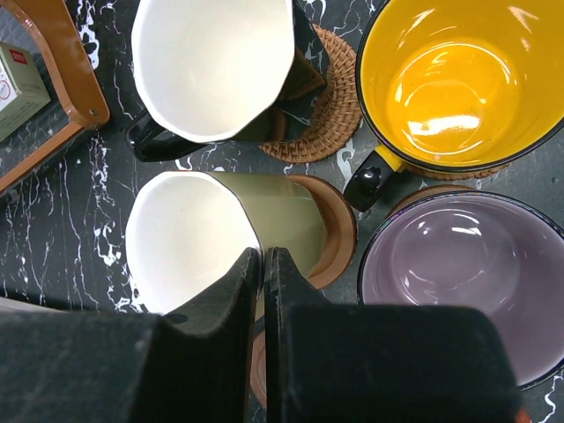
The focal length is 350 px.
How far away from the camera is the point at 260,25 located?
0.142m

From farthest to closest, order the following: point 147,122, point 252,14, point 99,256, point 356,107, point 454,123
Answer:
point 99,256 → point 356,107 → point 454,123 → point 147,122 → point 252,14

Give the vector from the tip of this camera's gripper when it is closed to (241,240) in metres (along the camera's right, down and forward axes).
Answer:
(-0.011, -0.005, 0.011)

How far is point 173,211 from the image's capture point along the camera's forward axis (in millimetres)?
169

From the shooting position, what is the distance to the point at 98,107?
12.38 inches

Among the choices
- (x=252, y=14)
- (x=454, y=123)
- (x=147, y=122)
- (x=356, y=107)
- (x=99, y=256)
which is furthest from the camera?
(x=99, y=256)

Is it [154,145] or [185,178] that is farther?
[154,145]

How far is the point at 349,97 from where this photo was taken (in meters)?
0.241

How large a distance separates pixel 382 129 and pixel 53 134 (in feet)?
1.148

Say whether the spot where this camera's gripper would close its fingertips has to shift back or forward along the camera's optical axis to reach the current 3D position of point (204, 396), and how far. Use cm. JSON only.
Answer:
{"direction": "back", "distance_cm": 9.4}

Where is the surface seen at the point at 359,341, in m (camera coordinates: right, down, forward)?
(0.007, 0.012, 0.032)

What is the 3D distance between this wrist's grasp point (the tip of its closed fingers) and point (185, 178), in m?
0.049

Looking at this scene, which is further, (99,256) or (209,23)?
(99,256)

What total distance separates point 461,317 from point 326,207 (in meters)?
0.221

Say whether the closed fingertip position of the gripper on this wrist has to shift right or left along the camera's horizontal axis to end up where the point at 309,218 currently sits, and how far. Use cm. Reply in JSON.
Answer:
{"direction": "right", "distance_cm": 2.4}

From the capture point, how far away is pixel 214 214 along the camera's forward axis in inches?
6.46

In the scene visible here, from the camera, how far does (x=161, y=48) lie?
0.533ft

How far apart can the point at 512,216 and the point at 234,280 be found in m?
0.123

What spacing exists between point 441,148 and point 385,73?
0.205 feet

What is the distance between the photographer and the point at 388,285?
219mm

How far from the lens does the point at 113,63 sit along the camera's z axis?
0.321 meters

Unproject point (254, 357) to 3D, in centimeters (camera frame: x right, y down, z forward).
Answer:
(-2.3, 11.7, 28.4)

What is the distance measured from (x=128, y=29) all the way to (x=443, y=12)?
27.1 cm

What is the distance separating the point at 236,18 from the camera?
148 mm

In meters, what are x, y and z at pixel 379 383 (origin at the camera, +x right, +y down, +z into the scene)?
(0.008, 0.015, 0.030)

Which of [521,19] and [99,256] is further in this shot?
[99,256]

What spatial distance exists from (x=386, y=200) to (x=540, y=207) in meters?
0.092
